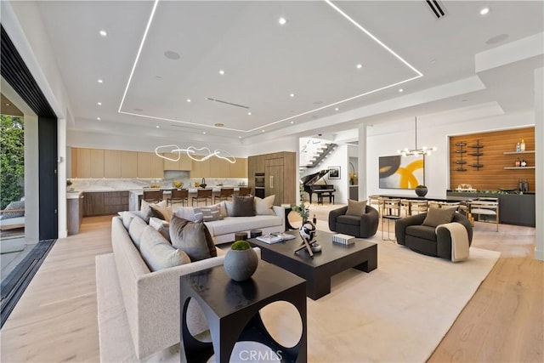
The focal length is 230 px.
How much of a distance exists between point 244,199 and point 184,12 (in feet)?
10.7

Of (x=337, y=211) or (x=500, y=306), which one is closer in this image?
(x=500, y=306)

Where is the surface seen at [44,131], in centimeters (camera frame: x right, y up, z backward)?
(-458, 101, -467)

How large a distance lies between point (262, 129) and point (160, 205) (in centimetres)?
622

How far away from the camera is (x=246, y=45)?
3.44 meters

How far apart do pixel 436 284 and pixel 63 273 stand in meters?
4.69

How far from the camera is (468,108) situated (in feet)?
21.3

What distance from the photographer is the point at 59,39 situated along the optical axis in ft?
10.6

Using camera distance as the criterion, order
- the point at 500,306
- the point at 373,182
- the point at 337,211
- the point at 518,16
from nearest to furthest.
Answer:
the point at 500,306 < the point at 518,16 < the point at 337,211 < the point at 373,182

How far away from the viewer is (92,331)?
191 cm

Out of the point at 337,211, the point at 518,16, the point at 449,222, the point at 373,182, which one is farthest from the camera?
the point at 373,182

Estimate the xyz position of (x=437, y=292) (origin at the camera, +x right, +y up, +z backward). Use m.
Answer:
(1.81, -1.22, -2.54)

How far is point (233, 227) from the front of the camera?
423 cm

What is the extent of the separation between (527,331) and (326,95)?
490 cm

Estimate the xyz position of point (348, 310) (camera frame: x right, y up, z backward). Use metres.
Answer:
(0.73, -1.24, -2.22)

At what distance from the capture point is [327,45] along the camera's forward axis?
3420 millimetres

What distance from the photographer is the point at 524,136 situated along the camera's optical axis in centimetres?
621

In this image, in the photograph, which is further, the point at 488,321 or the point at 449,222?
the point at 449,222

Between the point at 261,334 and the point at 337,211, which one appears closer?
the point at 261,334

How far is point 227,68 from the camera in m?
4.16

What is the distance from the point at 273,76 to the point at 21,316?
15.3 feet

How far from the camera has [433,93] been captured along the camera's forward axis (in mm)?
4969

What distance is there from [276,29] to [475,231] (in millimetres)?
6015
